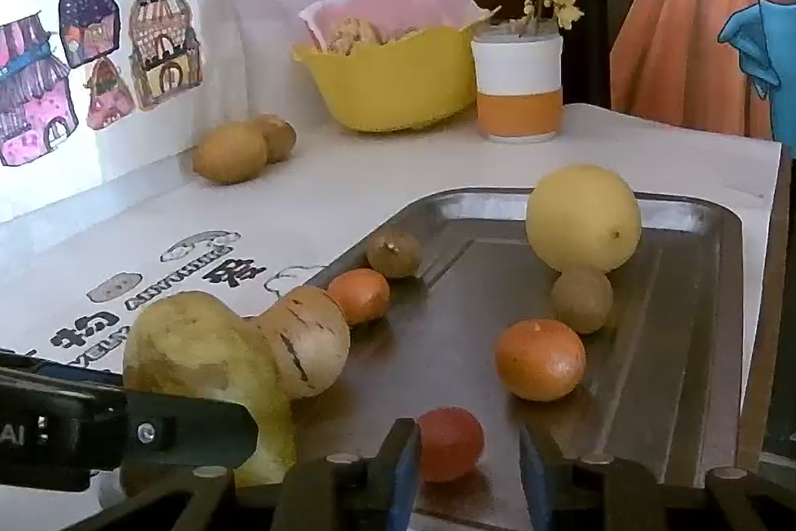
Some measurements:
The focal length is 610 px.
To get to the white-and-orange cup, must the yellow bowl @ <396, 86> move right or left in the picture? Right.
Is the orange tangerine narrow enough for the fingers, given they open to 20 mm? No.
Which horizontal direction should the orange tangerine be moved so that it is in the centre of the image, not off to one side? Left.
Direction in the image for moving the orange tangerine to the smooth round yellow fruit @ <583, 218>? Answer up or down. Up.
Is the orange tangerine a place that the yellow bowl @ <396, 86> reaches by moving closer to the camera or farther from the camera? Closer.
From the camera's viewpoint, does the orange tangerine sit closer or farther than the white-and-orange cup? Closer.
